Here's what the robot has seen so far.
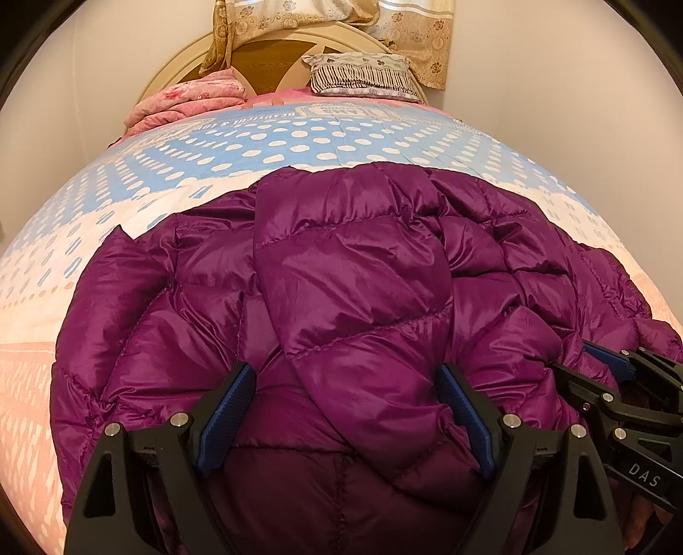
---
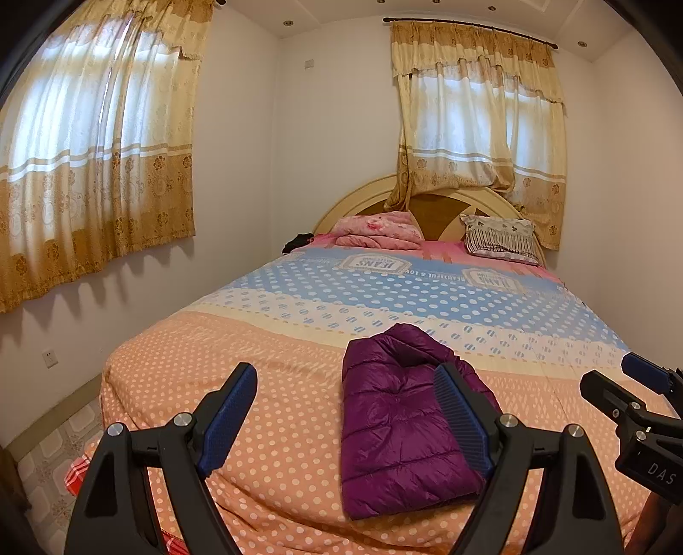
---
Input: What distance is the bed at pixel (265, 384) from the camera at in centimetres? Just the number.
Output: 46.2
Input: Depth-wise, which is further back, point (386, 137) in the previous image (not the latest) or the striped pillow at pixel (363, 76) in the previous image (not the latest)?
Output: striped pillow at pixel (363, 76) in the previous image (not the latest)
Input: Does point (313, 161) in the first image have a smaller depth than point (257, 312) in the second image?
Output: Yes.
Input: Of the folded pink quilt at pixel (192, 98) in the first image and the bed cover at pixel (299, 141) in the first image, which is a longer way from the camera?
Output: folded pink quilt
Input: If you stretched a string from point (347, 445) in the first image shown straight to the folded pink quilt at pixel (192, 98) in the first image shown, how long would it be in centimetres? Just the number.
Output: 128.0
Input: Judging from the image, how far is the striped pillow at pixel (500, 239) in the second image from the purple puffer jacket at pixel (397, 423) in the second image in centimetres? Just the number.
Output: 168.9
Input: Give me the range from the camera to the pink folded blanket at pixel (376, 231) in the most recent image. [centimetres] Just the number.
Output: 158.9
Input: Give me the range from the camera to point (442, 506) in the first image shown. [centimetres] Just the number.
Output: 6.4
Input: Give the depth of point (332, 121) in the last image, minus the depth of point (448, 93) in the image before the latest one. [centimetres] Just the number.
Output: 62.3
